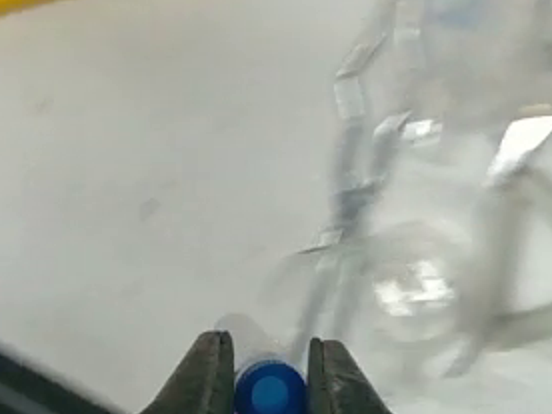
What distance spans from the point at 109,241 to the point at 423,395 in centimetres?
17.4

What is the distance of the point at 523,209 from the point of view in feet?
1.065

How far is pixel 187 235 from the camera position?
0.408 m

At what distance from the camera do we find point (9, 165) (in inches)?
18.25

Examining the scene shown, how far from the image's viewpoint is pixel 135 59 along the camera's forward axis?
0.413 m

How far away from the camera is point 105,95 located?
425 millimetres

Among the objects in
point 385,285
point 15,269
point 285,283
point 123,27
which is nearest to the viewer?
point 385,285

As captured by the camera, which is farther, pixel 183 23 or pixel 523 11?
pixel 183 23

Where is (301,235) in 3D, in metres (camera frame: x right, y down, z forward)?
(0.011, 0.012, 0.376)

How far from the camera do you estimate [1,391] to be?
0.493 metres

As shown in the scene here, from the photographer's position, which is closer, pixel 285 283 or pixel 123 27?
pixel 285 283

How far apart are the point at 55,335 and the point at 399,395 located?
0.196 m

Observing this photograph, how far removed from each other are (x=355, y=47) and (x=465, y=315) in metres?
0.116

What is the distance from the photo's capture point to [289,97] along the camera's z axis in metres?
0.372

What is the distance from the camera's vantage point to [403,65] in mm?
344

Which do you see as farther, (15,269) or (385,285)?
(15,269)

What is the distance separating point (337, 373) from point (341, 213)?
0.249m

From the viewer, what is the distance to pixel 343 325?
0.370m

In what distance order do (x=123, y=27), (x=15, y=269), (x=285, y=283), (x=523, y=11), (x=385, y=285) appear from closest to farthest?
(x=523, y=11) < (x=385, y=285) < (x=285, y=283) < (x=123, y=27) < (x=15, y=269)

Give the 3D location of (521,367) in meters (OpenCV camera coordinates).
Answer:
(0.095, 0.062, 0.332)

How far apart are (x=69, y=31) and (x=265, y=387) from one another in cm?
34.0

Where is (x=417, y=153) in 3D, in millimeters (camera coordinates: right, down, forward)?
(56, -21, 345)

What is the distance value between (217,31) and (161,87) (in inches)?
1.57
